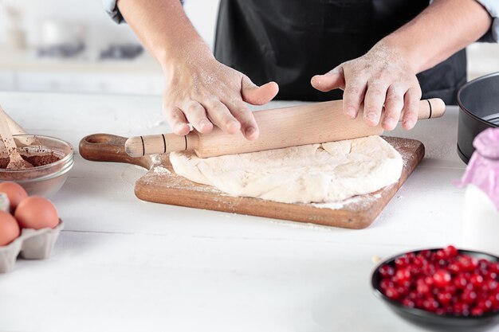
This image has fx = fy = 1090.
How do the white jar at 482,195 and the rolling pin compare in size? Which is bigger? -> The rolling pin.
Guess how far the brown egg at 37,213 is from the lens. I need it in m. -> Approximately 1.2 m.
I'm wondering whether the brown egg at 37,213 is less wide than 0.034 m. -> No.
Please, the length of the raw dough, in m? -> Approximately 0.3 m.
